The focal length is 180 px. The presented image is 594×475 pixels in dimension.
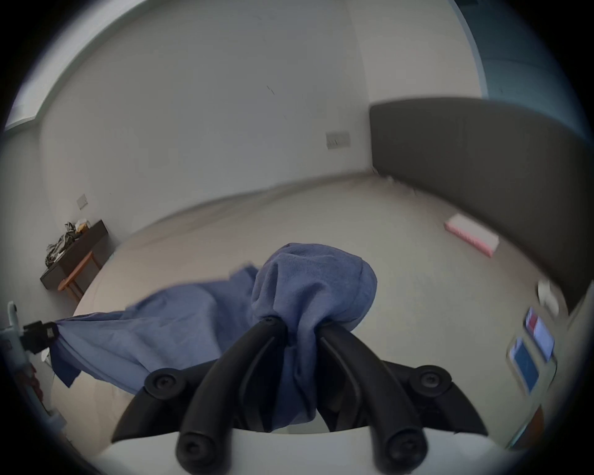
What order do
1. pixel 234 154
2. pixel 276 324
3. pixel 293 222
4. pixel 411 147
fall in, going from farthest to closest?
pixel 234 154, pixel 411 147, pixel 293 222, pixel 276 324

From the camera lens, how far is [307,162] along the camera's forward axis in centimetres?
111.8

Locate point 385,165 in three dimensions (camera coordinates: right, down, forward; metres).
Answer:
(0.592, -0.483, 1.024)

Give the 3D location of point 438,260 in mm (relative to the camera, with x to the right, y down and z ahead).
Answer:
(380, 61, 372)

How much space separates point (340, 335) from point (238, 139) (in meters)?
1.15

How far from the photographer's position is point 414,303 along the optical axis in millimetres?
296

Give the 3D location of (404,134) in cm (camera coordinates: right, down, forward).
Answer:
(59.3, -57.4, 74.4)

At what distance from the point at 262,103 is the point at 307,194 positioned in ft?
2.14

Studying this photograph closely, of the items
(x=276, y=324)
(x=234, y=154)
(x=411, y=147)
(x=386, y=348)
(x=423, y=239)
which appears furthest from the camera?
(x=234, y=154)

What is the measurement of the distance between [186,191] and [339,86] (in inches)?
49.75

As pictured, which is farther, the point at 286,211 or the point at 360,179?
the point at 360,179

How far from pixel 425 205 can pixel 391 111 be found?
60.6 centimetres

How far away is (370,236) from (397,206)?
0.28 metres

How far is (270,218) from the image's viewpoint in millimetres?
726

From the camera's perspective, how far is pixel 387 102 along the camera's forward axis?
76.3cm

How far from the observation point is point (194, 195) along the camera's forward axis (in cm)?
104.4

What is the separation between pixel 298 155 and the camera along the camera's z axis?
42.66 inches

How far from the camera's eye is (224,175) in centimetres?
103.5

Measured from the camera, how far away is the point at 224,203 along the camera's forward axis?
1.01 metres

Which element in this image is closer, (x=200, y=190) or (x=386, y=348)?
(x=386, y=348)

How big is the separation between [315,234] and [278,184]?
700 mm

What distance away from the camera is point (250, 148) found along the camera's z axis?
3.253 feet

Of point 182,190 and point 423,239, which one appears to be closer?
point 423,239
